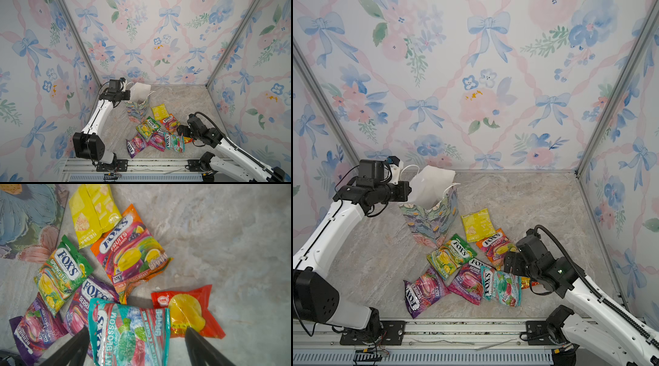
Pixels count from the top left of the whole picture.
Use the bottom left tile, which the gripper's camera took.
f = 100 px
Looking at the image, how far left or right of the fingertips is the red packet at (187, 315) (inches)? A rough figure will do.
3 inches right

Which direction, left or right, aligns the end effector with the teal packet at (129, 333)?
Left

Along the viewing direction, how far away is the red packet at (187, 315) (inches)? A rough figure will do.
About 7 inches

